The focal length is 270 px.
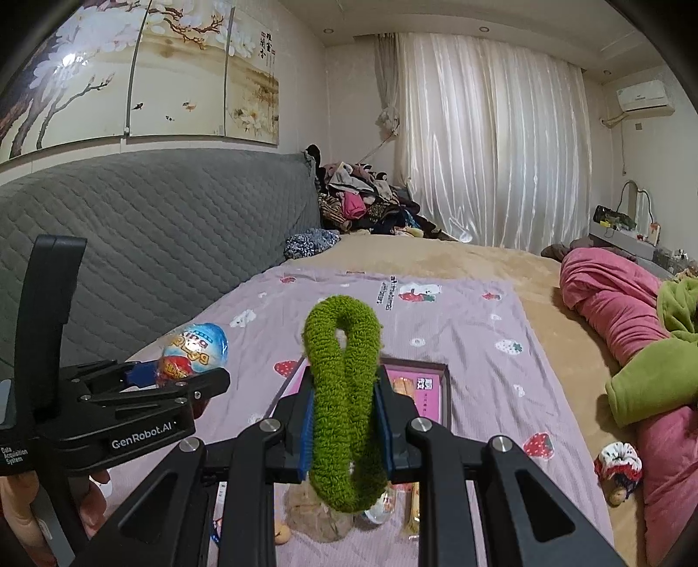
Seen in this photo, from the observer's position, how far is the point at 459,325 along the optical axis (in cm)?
66.5

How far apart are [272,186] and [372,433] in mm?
1431

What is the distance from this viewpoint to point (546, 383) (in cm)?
44.4

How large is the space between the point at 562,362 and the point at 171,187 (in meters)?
1.28

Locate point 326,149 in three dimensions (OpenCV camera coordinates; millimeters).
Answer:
(-209, -1585, 2395)

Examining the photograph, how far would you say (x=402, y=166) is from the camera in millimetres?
2346

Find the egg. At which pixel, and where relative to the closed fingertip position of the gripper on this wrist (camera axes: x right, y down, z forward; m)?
(197, 353), offset (-0.105, -0.002, 0.036)

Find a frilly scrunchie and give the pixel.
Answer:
(620,462)

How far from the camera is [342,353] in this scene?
0.356 feet

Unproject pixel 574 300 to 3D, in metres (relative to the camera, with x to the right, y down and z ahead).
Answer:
(0.767, -0.016, 0.661)

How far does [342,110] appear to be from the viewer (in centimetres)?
228.4

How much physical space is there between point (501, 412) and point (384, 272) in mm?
764

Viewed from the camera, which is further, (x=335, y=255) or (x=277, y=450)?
(x=335, y=255)

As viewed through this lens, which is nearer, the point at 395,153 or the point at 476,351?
the point at 476,351

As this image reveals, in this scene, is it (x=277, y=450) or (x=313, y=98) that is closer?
(x=277, y=450)

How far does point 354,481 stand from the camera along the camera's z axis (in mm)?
82

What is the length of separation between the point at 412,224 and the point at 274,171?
3.976ft

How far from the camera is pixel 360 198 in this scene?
1882 millimetres

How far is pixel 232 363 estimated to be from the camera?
22.57 inches
